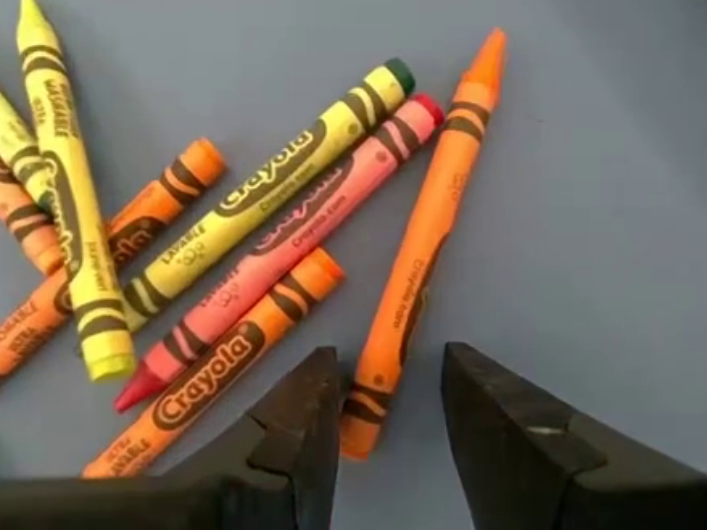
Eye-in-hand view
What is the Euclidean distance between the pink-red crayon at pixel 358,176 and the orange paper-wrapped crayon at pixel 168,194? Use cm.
4.0 centimeters.
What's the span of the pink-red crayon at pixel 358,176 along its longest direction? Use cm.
9.1 centimeters.
